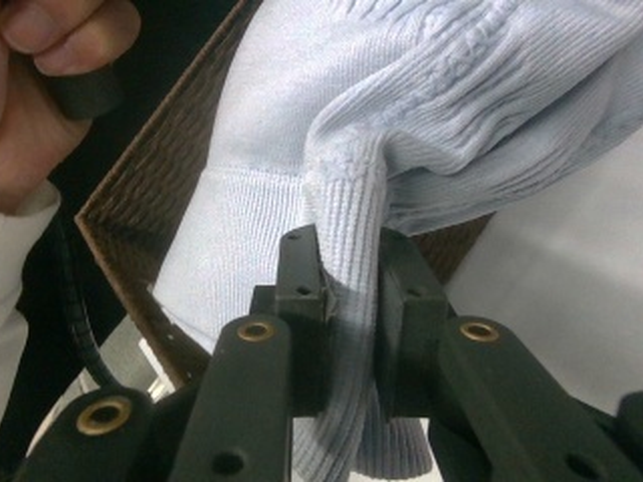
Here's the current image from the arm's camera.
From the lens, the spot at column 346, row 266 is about 9.0 cm away.
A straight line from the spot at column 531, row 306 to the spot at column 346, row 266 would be 20.7 cm long.
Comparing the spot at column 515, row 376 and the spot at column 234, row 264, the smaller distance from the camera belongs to the spot at column 515, row 376.
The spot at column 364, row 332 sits 8.8 cm from the camera.
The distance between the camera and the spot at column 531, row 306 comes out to 25.8 cm.
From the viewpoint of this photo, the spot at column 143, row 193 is 39.4 cm away.
